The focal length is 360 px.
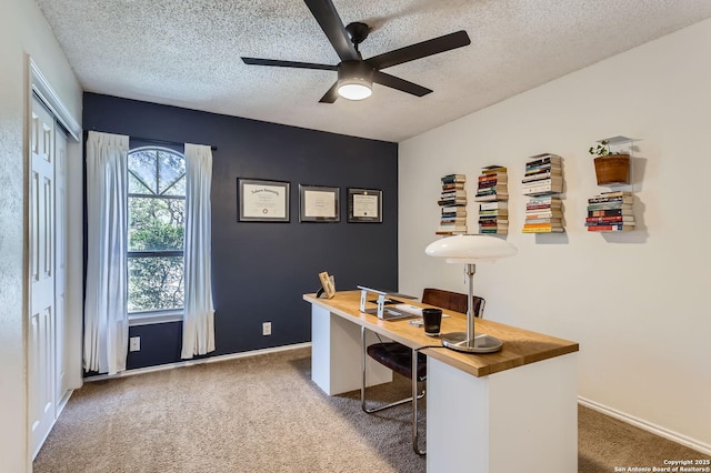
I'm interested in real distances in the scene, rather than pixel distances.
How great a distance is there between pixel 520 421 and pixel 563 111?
2314mm

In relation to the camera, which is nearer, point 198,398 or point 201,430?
point 201,430

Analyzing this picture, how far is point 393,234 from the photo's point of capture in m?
4.57

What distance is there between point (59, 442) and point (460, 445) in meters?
2.33

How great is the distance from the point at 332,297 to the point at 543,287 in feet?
5.53

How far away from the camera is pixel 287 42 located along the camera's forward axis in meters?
2.26

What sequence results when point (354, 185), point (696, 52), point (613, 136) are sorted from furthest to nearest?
point (354, 185) > point (613, 136) > point (696, 52)

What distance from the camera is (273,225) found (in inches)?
149

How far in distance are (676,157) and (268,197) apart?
3.26 m

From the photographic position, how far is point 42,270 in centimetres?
216

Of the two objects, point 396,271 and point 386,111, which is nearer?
point 386,111

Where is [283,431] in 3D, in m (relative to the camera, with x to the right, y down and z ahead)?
(-0.45, 1.22, 2.24)

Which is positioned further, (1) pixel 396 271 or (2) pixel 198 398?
(1) pixel 396 271

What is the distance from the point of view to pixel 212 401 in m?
2.65

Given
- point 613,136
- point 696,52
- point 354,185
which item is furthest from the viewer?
point 354,185

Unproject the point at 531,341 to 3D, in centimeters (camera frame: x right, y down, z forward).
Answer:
(80, 48, 163)

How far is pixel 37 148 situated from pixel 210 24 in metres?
1.23

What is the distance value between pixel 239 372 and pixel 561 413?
2582 mm

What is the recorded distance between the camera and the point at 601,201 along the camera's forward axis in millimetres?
2404

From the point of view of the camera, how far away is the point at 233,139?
3.61 meters

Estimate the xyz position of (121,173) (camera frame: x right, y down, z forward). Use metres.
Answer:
(-2.00, -0.54, 3.05)

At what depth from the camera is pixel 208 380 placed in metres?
3.03

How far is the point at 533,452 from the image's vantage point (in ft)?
4.81
